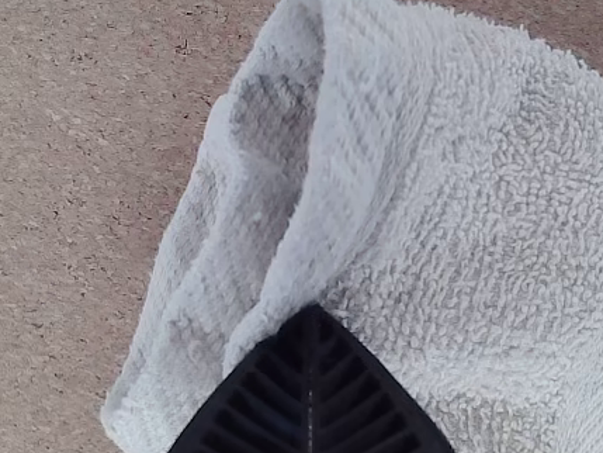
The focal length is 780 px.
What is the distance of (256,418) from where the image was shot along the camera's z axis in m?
0.12

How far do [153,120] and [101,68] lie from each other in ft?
0.05

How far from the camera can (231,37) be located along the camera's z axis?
16.0cm

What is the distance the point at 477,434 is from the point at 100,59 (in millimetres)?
113

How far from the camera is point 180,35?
0.522 ft

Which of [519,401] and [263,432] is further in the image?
[519,401]

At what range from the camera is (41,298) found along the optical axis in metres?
0.15

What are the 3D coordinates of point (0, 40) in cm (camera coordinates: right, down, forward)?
(-6.7, -4.1, 15.4)

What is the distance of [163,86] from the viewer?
159 mm

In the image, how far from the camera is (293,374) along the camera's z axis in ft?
0.41

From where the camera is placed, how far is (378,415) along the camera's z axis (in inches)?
4.52

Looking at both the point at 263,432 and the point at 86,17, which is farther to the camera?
the point at 86,17

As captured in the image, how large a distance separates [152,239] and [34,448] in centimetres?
5.4

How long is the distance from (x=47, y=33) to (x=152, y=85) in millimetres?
27

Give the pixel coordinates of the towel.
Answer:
(481,159)

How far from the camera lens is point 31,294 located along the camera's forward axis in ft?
0.51

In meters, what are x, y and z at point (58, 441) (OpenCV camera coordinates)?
(-0.053, 0.046, 0.155)
